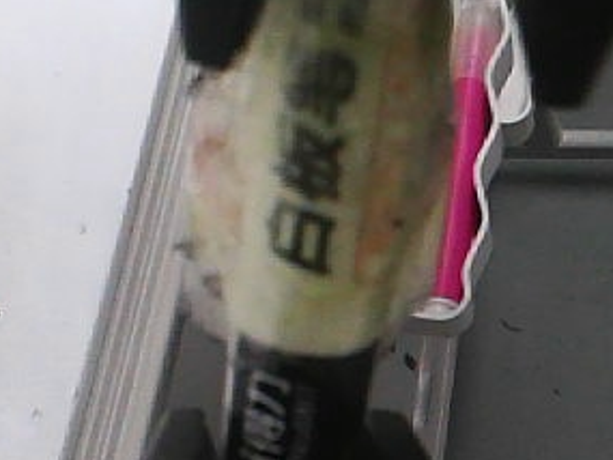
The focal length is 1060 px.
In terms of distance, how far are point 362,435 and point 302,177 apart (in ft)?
0.096

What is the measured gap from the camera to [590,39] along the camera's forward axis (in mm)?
87

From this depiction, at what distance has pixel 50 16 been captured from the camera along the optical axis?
0.252 m

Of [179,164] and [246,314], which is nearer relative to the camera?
[246,314]

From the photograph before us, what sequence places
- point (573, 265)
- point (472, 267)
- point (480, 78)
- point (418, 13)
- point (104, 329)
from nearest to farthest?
point (418, 13) < point (104, 329) < point (472, 267) < point (480, 78) < point (573, 265)

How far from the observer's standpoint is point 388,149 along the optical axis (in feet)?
0.303

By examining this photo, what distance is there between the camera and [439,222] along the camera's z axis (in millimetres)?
105

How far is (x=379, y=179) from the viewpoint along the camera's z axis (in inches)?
3.68

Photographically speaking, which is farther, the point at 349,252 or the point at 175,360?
the point at 175,360

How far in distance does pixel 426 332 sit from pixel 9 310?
0.191 metres

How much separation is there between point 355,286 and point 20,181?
16.0 cm

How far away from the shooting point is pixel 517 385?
1060 mm

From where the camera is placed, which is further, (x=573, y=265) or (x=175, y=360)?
(x=573, y=265)

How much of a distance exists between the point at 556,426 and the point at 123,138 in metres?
0.852

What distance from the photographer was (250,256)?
98mm

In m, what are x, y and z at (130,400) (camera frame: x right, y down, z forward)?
(-0.040, 0.039, 0.242)

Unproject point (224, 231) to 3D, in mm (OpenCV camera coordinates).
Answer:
(-8, 0, 101)

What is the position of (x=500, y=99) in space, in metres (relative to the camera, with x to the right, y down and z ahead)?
(0.078, -0.053, 0.429)

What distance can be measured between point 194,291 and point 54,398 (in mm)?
137

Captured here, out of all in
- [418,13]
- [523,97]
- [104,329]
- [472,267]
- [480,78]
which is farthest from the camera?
[523,97]

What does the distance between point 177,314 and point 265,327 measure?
15.5 cm

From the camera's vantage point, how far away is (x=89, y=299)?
0.802 feet

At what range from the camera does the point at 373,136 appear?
9.1 centimetres
